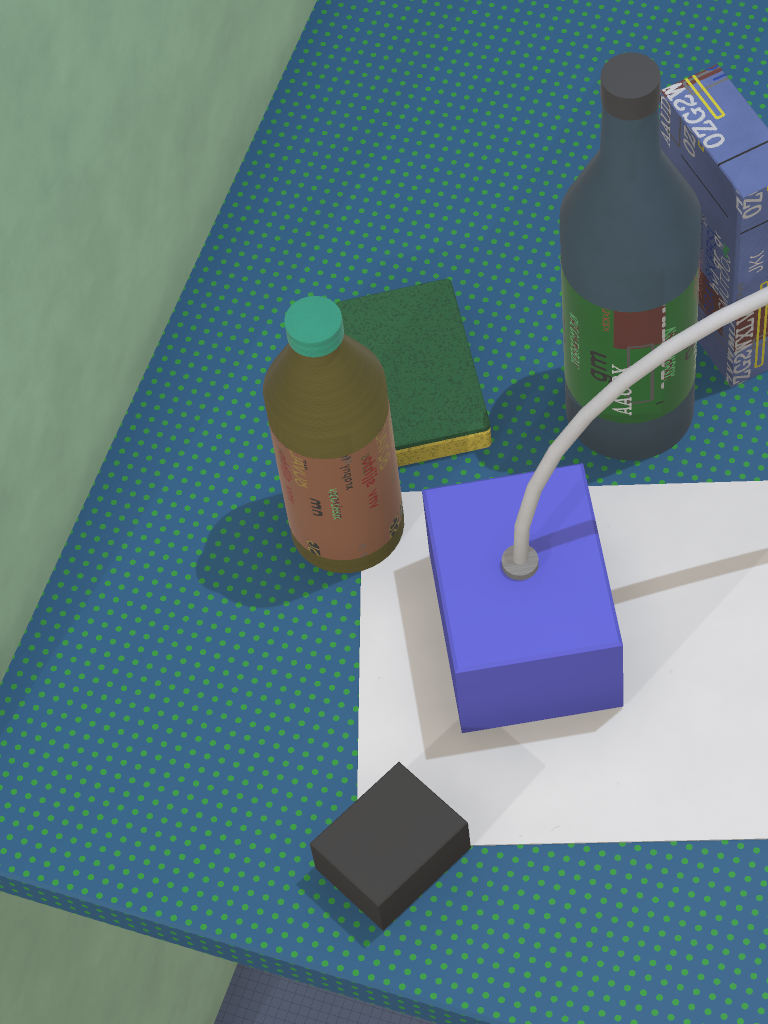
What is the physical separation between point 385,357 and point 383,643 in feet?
0.598

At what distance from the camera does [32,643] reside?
1584mm

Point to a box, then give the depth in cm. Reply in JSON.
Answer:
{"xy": [391, 845], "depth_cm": 146.3}

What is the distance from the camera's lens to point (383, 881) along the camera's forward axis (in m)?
1.453

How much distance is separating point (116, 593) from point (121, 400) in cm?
12.5

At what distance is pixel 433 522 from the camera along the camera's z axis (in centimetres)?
151.7

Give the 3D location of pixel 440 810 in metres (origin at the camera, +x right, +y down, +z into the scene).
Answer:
(0.030, 0.159, 1.471)

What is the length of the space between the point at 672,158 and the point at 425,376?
0.197 m

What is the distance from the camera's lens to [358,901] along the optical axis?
1.472 meters

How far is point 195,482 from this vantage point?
1633 millimetres

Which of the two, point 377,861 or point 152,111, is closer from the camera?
point 377,861

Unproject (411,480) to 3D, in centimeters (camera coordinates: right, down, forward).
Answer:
(1.6, -1.9, 162.2)

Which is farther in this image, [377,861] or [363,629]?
[363,629]

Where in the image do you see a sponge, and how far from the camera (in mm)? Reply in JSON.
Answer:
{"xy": [423, 369], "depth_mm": 1633}

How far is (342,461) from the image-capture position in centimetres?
149.0

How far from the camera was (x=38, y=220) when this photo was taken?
145.5 cm

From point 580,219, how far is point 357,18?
0.410m

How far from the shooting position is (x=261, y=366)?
1673 millimetres
